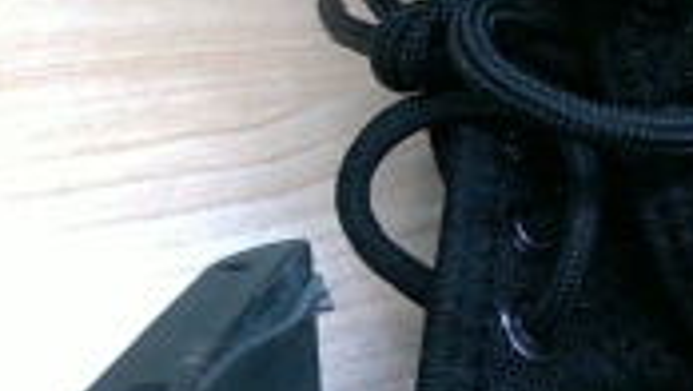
**Question:** I'm wondering how far the spot at (29,73) is from the spot at (667,177). Report lengths in inches.
**Answer:** The Euclidean distance from the spot at (667,177) to the spot at (29,73) measures 6.0 inches.

**Question:** Camera-to-spot at (667,177) range in inches?
**Answer:** The range from the camera to the spot at (667,177) is 3.7 inches.

**Question:** Taking depth into account, what's the distance between the spot at (193,105) and the spot at (340,153) in inches?
**Answer:** Measured in 3D, the distance from the spot at (193,105) to the spot at (340,153) is 1.3 inches.

**Question:** For the spot at (495,305) and the spot at (340,153), which is farther from the camera?
**Answer:** Of the spot at (495,305) and the spot at (340,153), the camera is farther from the spot at (340,153).

**Question:** what depth is the spot at (615,369) at
Report lengths in inches.
**Answer:** Along the camera's viewing axis, the spot at (615,369) is 3.7 inches out.

**Question:** At what distance from the camera does the spot at (193,105) appear in inches?
**Answer:** From the viewpoint of this photo, the spot at (193,105) is 7.7 inches away.

**Question:** Guess how far the spot at (29,73) is from the lens. Report lengths in inches.
**Answer:** The spot at (29,73) appears at a camera distance of 8.0 inches.

